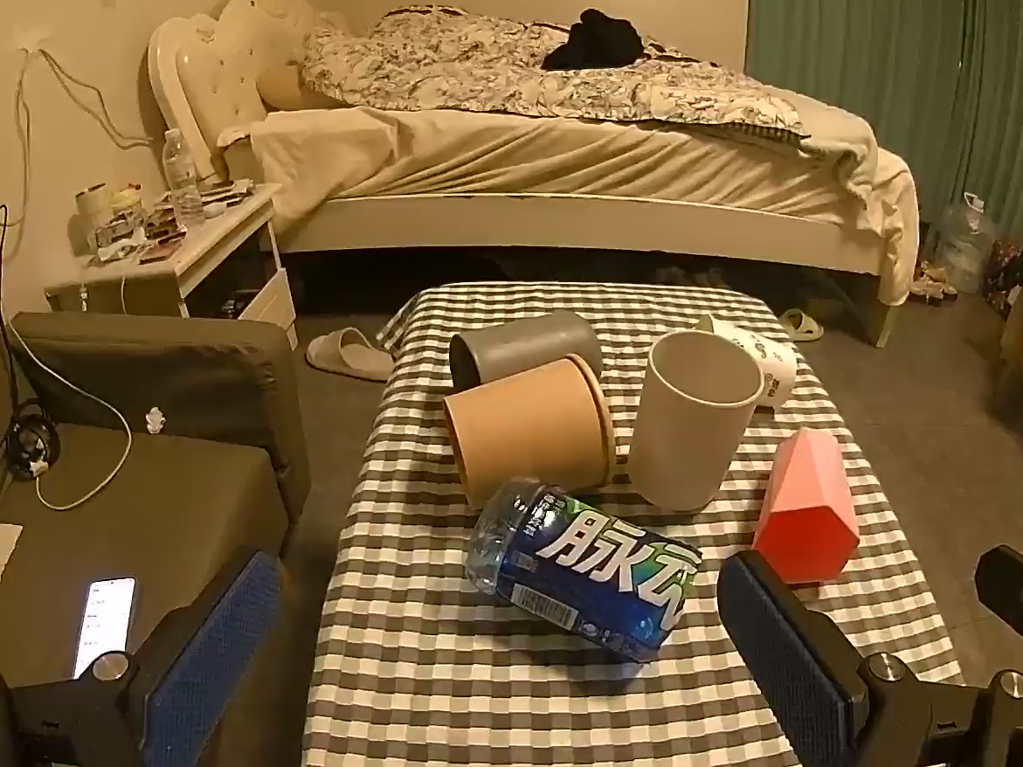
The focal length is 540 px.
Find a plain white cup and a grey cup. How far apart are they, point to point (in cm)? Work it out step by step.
Plain white cup: pixel (696, 418), depth ~ 28.1 cm
Grey cup: pixel (526, 348), depth ~ 37.6 cm
Offset in the image plane ~ 10.0 cm
Depth offset = 37.6 - 28.1 = 9.5 cm
Distance = sqrt(offset in the image plane**2 + depth offset**2) = sqrt(10.0**2 + 9.5**2) = 13.8 cm
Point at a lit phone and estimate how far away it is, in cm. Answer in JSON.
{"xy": [107, 620], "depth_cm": 44.3}
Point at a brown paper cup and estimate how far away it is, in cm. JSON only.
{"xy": [530, 427], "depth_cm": 30.5}
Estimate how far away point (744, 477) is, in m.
0.359
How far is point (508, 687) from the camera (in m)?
0.250
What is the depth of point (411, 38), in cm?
153.1
